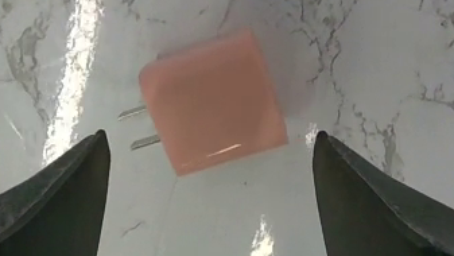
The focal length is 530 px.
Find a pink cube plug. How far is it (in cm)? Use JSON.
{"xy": [208, 101], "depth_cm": 17.8}
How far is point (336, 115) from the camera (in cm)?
20.5
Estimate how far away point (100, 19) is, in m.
0.20
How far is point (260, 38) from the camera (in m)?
0.20
